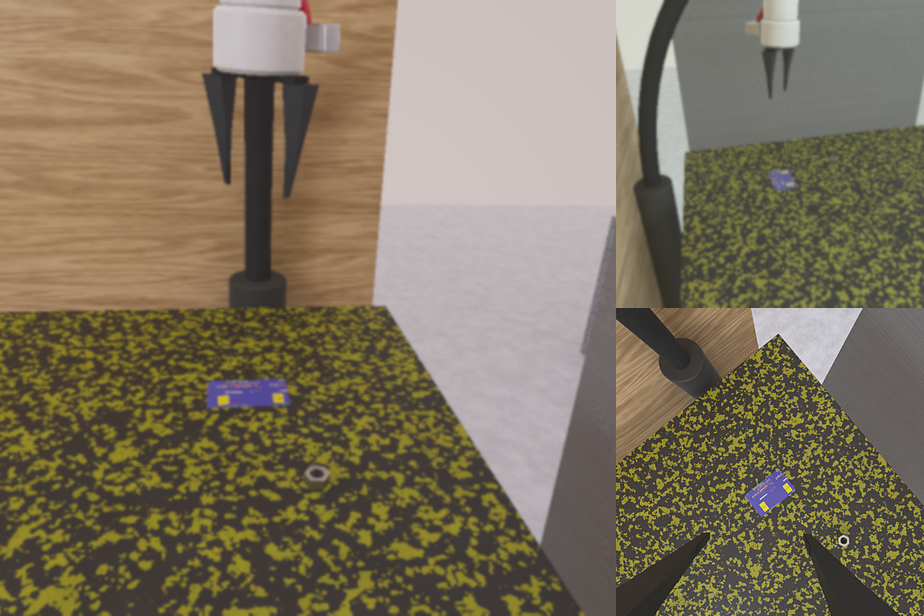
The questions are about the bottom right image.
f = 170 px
**Compute the depth of the surface at (814,431) in camera coordinates.
(A) 13in
(B) 25in**
(A) 13in

**Compute the depth of the card near (770,492) in camera coordinates.
(A) 39in
(B) 19in
(C) 27in
(D) 13in**
(D) 13in

**Compute the depth of the surface at (716,532) in camera coordinates.
(A) 22in
(B) 9in
(C) 35in
(D) 14in**
(D) 14in

**Compute the depth of the nut near (844,543) in camera coordinates.
(A) 13in
(B) 22in**
(A) 13in

**Compute the depth of the surface at (715,511) in camera coordinates.
(A) 30in
(B) 14in
(C) 65in
(D) 6in**
(B) 14in

**Compute the depth of the surface at (692,529) in camera coordinates.
(A) 14in
(B) 3in
(C) 7in
(D) 2in**
(A) 14in

**Can you estimate how far the surface at (923,330) is from the nut near (844,543)?
(A) 2in
(B) 5in
(C) 10in
(D) 23in**
(D) 23in

**what depth is the surface at (923,330) at
(A) 17in
(B) 9in
(C) 2in
(D) 4in**
(A) 17in

